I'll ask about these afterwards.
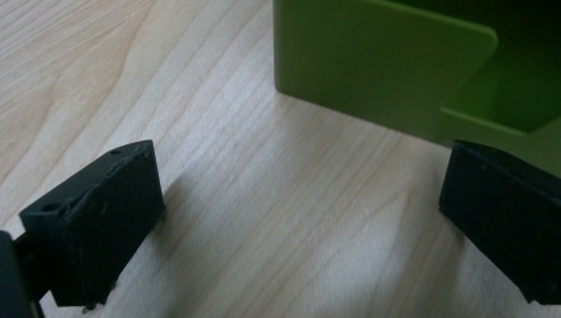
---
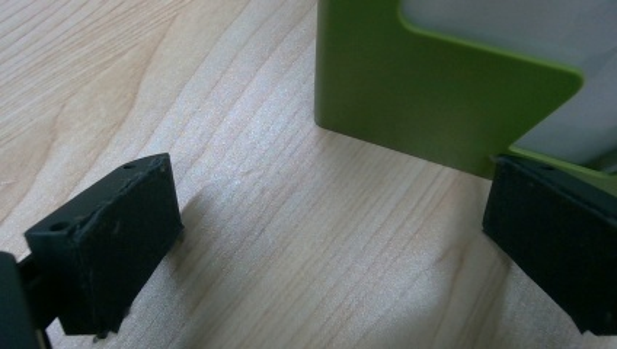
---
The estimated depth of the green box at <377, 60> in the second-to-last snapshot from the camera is 75 millimetres.
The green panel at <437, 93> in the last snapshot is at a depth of 77 millimetres.
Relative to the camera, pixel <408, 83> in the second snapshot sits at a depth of 77 millimetres.
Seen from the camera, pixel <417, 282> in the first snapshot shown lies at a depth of 87 millimetres.
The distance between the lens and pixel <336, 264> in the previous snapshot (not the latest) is 89 millimetres.
